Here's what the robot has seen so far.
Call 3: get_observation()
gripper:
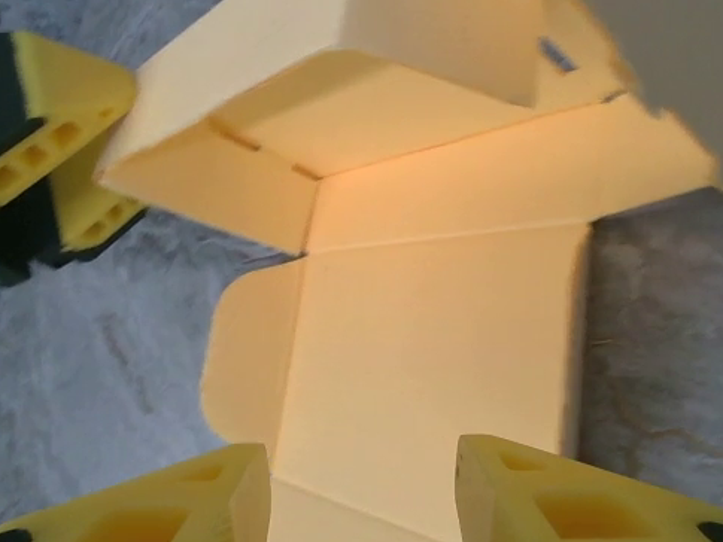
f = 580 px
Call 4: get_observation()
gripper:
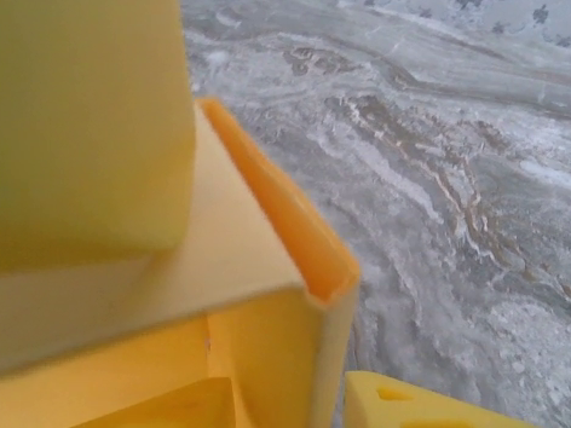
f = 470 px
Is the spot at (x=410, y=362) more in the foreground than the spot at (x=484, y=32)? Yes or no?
Yes.
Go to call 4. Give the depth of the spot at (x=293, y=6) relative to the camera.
It's about 405 mm away.
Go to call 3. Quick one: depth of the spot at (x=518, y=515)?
Maybe 67 mm.
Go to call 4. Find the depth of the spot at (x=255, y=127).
Roughly 256 mm.
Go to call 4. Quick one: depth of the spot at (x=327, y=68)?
The spot at (x=327, y=68) sits about 318 mm away.
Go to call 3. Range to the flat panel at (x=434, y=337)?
Somewhere near 210 mm.
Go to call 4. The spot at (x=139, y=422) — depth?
About 71 mm from the camera.
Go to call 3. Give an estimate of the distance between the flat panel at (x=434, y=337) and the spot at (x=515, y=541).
Around 147 mm, point to point.
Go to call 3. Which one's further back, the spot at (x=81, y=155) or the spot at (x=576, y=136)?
The spot at (x=81, y=155) is more distant.
